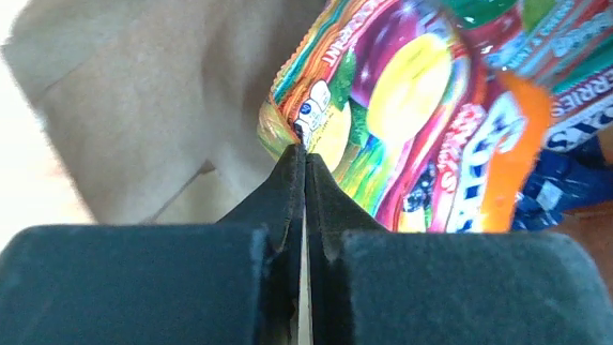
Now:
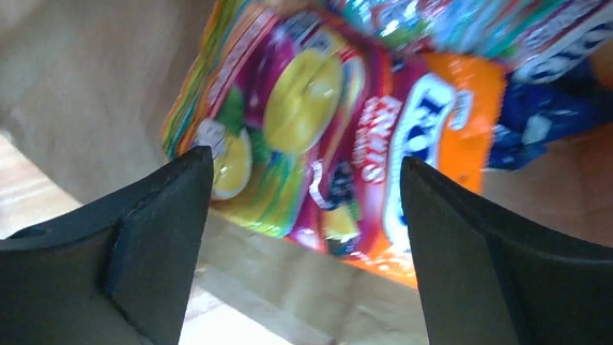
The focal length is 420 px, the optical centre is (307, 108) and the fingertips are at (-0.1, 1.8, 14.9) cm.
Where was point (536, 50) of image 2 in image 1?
[558, 118]
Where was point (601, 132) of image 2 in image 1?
[609, 209]
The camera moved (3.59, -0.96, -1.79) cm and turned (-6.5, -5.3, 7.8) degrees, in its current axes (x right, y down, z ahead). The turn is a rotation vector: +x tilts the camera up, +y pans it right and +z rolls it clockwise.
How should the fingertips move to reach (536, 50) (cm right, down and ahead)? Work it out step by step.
Same point in image 1: (558, 118)
Lens distortion: small
With the camera's turn undone = (558, 118) rotated by (6.5, 5.3, -7.8) degrees = (612, 30)
Parallax in x = 612 - 536 = 76 px
Pixels from centre = 612 - 307 = 305 px
Depth = (focal length * move right - pixels from centre * move ahead) / parallax = (420 * 3.59 - 305 * (-1.79)) / 76 = (1507.8 - (-545.95)) / 76 = 2053.75 / 76 = 27.0 cm
Right of the camera ~ 14.9 cm
Down from the camera ~ -3.8 cm
Offset = (right, down, depth) - fingertips = (14.9, -3.8, 27.0) - (-0.1, 1.8, 14.9) = (15.0, -5.6, 12.1) cm
Between the fingers? no
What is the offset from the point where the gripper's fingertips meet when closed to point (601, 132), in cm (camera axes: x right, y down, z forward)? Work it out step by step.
Same point in image 1: (609, 209)
Lens distortion: small
With the camera's turn undone = (609, 209) rotated by (6.5, 5.3, -7.8) degrees = (675, 119)
Parallax in x = 675 - 601 = 74 px
Pixels from centre = 675 - 307 = 368 px
Depth = (focal length * move right - pixels from centre * move ahead) / parallax = (420 * 3.59 - 368 * (-1.79)) / 74 = (1507.8 - (-658.72)) / 74 = 2166.52 / 74 = 29.3 cm
Right of the camera ~ 20.9 cm
Down from the camera ~ 1.7 cm
Offset = (right, down, depth) - fingertips = (20.9, 1.7, 29.3) - (-0.1, 1.8, 14.9) = (21.0, -0.1, 14.4) cm
Between the fingers? no
